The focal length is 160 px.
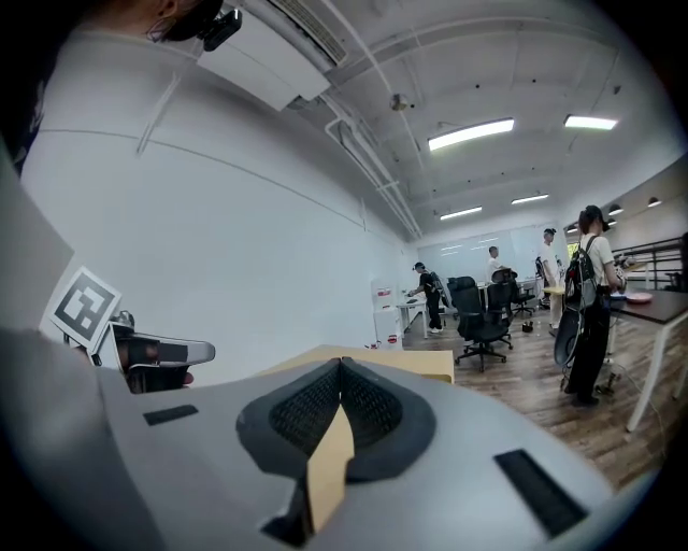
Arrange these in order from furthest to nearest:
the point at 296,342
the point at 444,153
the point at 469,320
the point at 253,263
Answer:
the point at 444,153, the point at 469,320, the point at 296,342, the point at 253,263

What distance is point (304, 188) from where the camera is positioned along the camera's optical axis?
1363 millimetres

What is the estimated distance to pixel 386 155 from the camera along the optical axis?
7.910 ft

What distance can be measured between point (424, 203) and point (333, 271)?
386.9 cm

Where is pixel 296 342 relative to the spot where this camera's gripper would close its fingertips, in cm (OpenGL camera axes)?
(-33.2, -39.5, -97.4)

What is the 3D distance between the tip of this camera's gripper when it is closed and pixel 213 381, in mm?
925

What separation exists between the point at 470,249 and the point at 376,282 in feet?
12.727

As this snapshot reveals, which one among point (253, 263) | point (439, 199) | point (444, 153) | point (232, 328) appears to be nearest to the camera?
point (232, 328)

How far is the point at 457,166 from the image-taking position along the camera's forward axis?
107.74 inches

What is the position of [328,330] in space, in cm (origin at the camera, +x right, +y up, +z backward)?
(-13.8, -45.1, -137.9)

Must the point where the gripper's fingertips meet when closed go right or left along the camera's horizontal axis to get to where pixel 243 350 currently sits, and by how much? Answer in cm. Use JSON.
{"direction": "left", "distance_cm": 54.6}

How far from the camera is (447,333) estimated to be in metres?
2.832

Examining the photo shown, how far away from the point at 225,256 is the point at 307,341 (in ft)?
2.667

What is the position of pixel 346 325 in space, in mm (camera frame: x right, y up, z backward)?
(25, -470, -1613)

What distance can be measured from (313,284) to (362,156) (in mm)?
1576

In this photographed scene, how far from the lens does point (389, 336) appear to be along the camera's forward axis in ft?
6.314

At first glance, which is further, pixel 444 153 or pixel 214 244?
pixel 444 153

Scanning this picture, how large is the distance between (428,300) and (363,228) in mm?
2033

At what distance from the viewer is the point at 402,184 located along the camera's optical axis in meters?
3.384

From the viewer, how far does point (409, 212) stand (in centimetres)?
306.0

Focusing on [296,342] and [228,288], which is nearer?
[228,288]

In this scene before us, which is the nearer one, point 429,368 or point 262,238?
point 429,368

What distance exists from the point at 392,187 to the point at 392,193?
363mm

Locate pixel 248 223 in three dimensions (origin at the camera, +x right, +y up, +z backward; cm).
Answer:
(-59.2, 34.8, -89.8)

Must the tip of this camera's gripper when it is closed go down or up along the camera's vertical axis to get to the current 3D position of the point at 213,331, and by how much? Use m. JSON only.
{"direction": "down", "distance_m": 0.208}

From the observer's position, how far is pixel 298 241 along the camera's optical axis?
123.4cm

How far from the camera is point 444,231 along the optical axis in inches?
173.57
